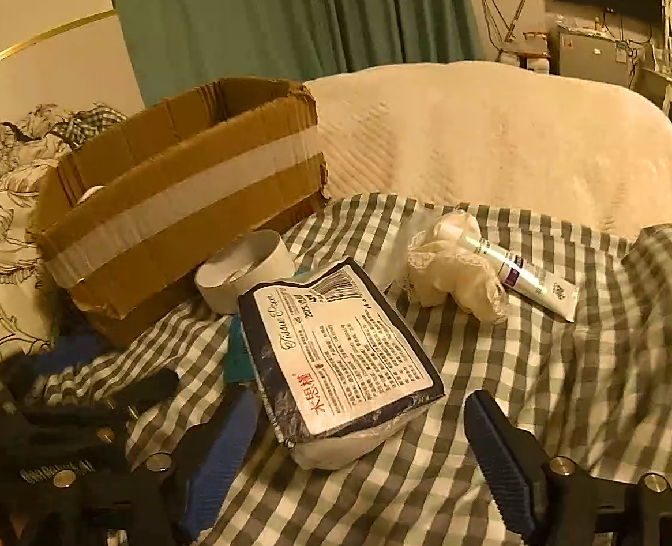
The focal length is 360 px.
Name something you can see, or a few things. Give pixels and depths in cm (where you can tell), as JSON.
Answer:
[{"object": "cream blanket", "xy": [506, 143], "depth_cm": 36.6}, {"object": "white tube", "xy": [524, 270], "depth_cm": 22.2}, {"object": "cream scrunchie", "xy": [454, 270], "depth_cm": 21.2}, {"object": "ring", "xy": [247, 270]}, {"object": "box", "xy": [177, 183], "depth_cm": 25.5}, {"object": "tissue pack", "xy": [345, 350], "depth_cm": 17.6}]

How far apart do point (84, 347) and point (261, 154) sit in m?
0.213

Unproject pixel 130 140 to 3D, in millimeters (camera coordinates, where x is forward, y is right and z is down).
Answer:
(390, -272, -177)

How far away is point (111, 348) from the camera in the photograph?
294 mm

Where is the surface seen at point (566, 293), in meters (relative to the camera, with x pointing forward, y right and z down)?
(0.216, 0.164, 0.012)

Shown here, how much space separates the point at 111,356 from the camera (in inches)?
11.20

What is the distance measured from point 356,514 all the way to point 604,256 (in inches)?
10.13

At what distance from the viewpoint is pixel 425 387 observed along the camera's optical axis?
6.32 inches

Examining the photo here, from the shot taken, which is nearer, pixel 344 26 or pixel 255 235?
pixel 255 235

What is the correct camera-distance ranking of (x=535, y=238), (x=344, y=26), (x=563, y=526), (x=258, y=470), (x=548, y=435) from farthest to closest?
(x=344, y=26)
(x=535, y=238)
(x=258, y=470)
(x=548, y=435)
(x=563, y=526)

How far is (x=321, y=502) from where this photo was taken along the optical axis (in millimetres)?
156

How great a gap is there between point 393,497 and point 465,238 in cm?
17.0

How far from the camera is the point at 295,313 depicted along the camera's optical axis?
193 mm

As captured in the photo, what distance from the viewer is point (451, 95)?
439mm

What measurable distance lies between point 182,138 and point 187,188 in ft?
0.767

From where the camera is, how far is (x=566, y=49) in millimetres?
1256

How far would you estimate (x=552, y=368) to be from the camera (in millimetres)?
173

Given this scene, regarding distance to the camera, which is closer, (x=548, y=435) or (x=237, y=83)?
(x=548, y=435)
